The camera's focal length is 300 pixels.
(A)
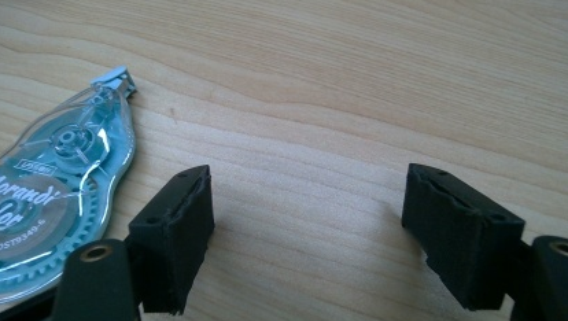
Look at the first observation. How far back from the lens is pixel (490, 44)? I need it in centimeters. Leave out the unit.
15.6
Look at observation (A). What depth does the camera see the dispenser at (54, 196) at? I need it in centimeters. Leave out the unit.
9.4
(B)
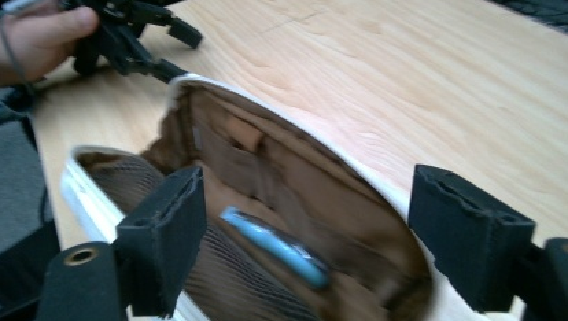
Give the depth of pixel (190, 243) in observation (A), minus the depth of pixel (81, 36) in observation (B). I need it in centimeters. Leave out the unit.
-22.7
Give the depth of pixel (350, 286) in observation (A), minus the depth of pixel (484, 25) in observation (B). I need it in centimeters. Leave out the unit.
-30.4
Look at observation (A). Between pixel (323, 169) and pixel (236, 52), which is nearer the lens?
pixel (323, 169)
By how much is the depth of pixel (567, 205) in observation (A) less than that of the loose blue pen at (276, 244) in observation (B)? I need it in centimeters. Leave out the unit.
11.0
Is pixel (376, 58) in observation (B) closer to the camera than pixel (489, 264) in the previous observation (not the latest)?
No
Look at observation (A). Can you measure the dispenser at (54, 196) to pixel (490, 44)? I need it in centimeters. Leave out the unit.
20.5
